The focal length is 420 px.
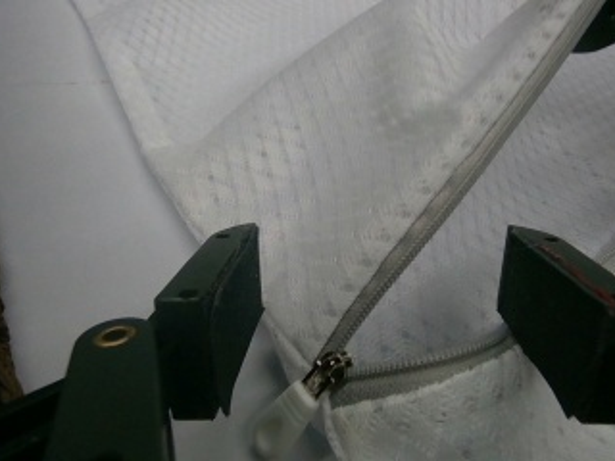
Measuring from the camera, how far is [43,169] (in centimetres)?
16.1

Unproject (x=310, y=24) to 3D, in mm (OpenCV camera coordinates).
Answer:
(2, -108, 217)

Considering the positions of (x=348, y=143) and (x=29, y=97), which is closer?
(x=348, y=143)

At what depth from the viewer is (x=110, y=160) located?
0.536 ft

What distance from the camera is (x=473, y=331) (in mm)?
110

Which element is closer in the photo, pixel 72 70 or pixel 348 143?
pixel 348 143

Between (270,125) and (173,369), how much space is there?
115mm

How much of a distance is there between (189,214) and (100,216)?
3.2 centimetres

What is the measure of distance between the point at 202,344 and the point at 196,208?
84 millimetres

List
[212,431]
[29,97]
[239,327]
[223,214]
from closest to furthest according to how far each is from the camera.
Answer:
[239,327] → [212,431] → [223,214] → [29,97]

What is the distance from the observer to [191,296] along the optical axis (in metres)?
0.064

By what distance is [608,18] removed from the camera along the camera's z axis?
116 millimetres

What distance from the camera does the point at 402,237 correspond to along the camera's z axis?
8.6 centimetres

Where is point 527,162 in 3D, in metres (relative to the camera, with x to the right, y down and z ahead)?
(0.084, -0.026, 0.152)

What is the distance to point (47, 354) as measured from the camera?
0.389ft

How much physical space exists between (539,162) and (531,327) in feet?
0.320

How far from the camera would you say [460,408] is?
0.090 metres

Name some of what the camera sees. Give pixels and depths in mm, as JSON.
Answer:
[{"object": "zipper slider", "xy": [329, 369], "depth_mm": 85}]
